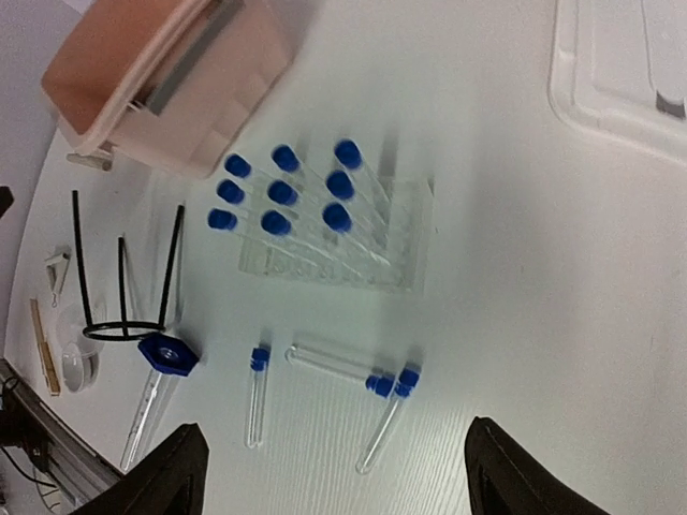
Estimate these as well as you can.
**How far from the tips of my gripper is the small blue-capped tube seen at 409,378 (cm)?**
15.3 cm from the fingertips.

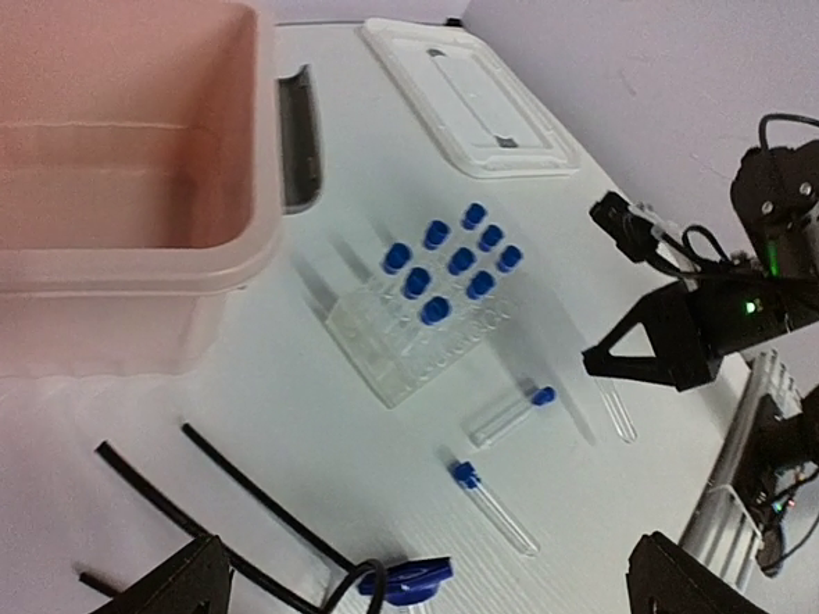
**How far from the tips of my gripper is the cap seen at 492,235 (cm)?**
24.4 cm from the fingertips.

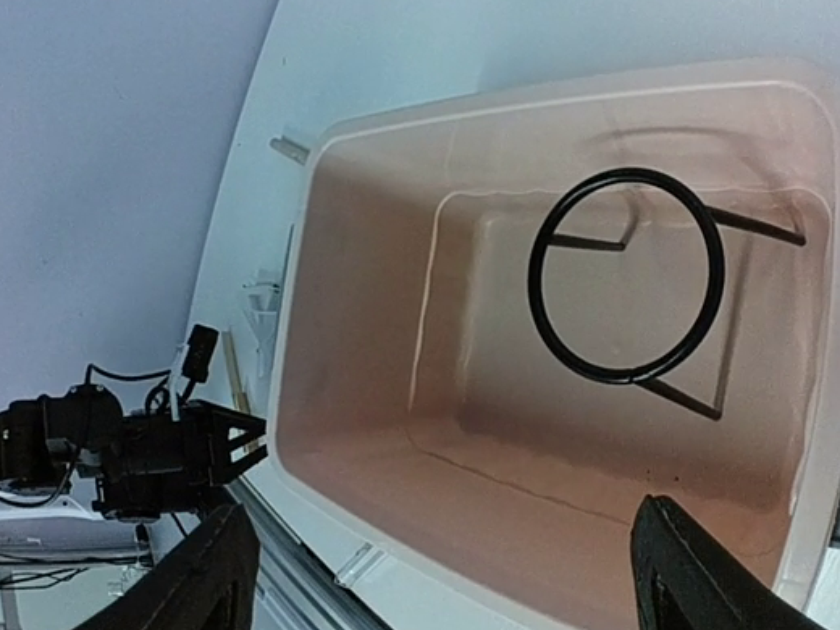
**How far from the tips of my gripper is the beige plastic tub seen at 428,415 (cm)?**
30.2 cm from the fingertips.

